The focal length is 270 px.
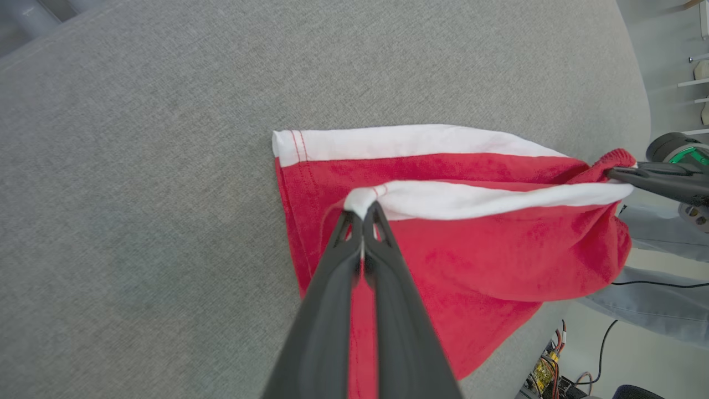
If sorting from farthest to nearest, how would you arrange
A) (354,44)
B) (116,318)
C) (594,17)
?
(594,17) → (354,44) → (116,318)

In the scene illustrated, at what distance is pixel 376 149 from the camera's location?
200 millimetres

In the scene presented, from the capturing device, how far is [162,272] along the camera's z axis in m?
0.147

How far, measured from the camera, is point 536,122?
0.949ft

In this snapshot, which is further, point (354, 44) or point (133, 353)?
point (354, 44)

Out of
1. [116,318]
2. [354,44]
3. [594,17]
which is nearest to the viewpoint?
[116,318]

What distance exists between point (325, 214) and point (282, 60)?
0.108 meters

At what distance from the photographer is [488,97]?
258 mm

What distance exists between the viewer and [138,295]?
0.467 ft

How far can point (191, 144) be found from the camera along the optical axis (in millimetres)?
158

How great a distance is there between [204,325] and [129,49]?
6.61 inches

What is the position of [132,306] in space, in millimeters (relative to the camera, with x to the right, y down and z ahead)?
(-119, 63, 141)

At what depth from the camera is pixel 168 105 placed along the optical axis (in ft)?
0.510

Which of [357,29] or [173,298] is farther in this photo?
[357,29]

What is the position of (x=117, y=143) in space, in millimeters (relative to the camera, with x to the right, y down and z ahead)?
(-130, -26, 144)

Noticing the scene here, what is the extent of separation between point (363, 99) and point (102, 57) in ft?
0.528

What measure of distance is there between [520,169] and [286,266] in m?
0.208

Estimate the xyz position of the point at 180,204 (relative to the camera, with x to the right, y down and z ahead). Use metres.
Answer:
(-0.099, 0.008, 0.153)

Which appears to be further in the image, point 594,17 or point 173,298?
point 594,17

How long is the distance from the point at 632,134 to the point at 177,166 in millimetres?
578

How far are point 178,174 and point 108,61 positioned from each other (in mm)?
77

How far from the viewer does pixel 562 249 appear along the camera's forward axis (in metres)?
0.233

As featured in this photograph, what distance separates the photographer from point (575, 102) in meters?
0.329
